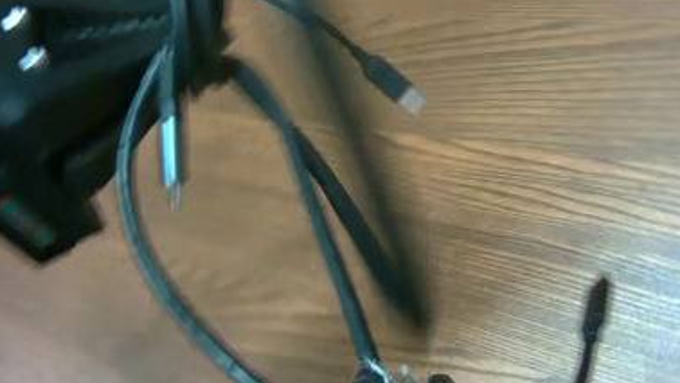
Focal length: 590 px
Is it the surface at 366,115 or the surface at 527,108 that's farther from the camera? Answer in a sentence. As for the surface at 366,115 and the surface at 527,108, the farther away is the surface at 366,115.
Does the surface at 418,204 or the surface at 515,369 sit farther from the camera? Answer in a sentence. Between the surface at 418,204 and the surface at 515,369, the more distant from the lens is the surface at 418,204.
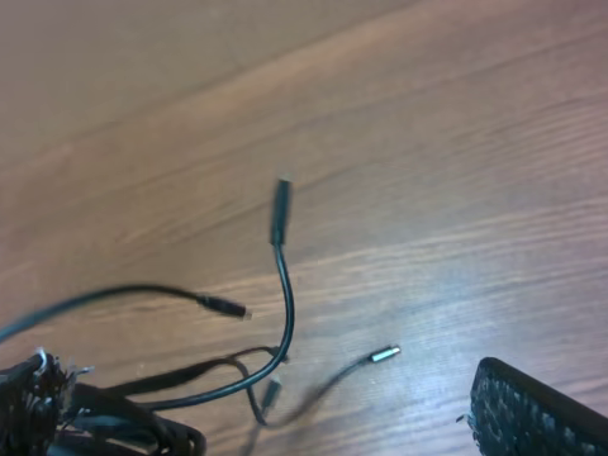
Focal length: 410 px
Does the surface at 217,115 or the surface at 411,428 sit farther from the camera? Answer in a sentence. Between the surface at 217,115 and the surface at 411,428, the more distant from the lens is the surface at 217,115.
